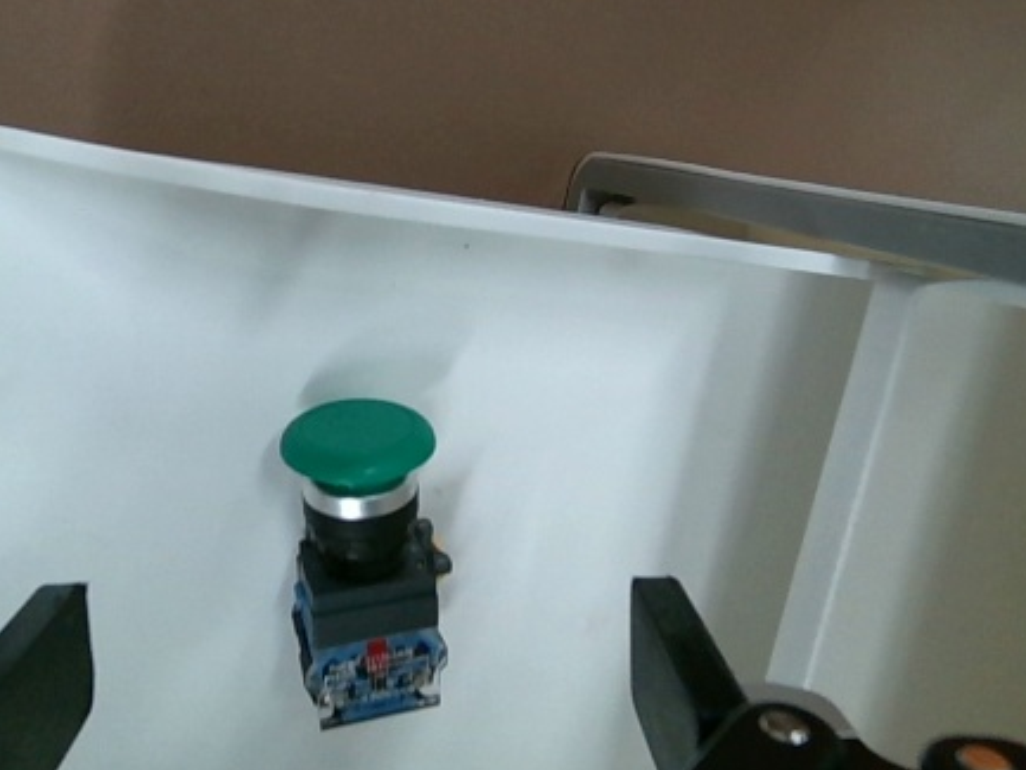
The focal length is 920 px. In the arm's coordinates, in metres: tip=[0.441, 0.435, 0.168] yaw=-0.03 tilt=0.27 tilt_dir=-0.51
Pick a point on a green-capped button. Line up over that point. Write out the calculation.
Green-capped button: pixel (349, 446)
Spot straight below the gripper: (311, 450)
Gap right in the image ≈ 0.009 m
Gap up in the image ≈ 0.000 m
Image right, in the arm's axes = (cos(yaw), sin(yaw)) = (cos(-0.03), sin(-0.03)) = (1.000, -0.030)
Image up, in the arm's axes = (-sin(yaw), cos(yaw)) = (0.030, 1.000)
Move = gap right × image right + gap up × image up = 0.009 × (1.000, -0.030) + 0.000 × (0.030, 1.000) = (0.009, 0.000) m
Goal = tip + move = (0.441, 0.435) + (0.009, 0.000) = (0.450, 0.435) m
Length of the move = √(0.009² + 0.000²) = 0.009 m
Lined up already (within 0.02 m)? 0.009 < 0.02, so yes
